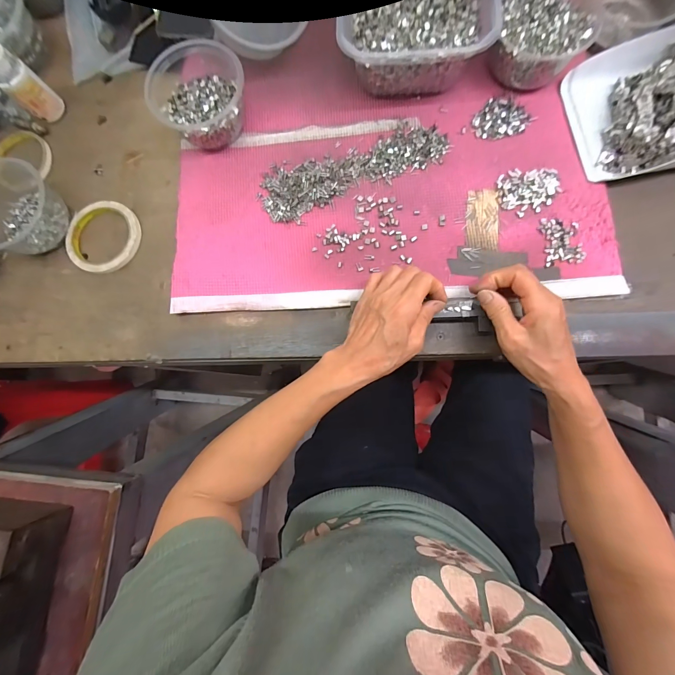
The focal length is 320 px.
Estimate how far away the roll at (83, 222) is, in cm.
43.1
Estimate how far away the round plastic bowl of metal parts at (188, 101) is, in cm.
40.6
